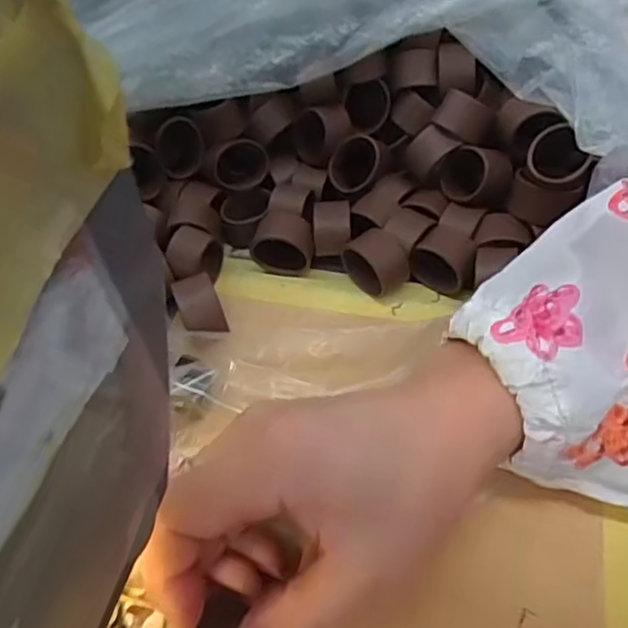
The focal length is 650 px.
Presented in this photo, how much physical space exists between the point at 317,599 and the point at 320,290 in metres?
0.160

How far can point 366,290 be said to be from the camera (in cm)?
31.6

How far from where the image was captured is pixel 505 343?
212 mm

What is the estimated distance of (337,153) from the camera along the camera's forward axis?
33.1 centimetres

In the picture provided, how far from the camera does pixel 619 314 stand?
213mm

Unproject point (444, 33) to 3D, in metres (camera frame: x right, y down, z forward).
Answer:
(0.064, -0.138, 0.318)

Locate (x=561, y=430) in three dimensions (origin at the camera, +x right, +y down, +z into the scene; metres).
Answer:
(0.079, 0.037, 0.207)

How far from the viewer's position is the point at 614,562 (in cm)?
22.6

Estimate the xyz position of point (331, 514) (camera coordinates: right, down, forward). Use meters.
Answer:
(0.005, 0.058, 0.188)

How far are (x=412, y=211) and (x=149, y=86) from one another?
0.449 ft

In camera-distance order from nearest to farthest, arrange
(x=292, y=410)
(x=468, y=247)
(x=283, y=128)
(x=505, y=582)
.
(x=292, y=410)
(x=505, y=582)
(x=468, y=247)
(x=283, y=128)

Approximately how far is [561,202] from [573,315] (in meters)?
0.112

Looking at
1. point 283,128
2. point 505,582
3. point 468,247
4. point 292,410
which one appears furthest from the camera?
point 283,128

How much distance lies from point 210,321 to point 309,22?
0.144 m

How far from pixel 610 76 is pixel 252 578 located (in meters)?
0.265

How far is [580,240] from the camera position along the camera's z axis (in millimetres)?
217

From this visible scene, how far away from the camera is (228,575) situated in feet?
0.718

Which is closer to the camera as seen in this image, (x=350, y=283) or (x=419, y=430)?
(x=419, y=430)

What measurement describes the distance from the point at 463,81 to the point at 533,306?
0.164m

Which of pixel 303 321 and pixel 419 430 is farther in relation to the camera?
pixel 303 321

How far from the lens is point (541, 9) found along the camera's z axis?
30.5cm

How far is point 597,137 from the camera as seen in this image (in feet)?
0.899
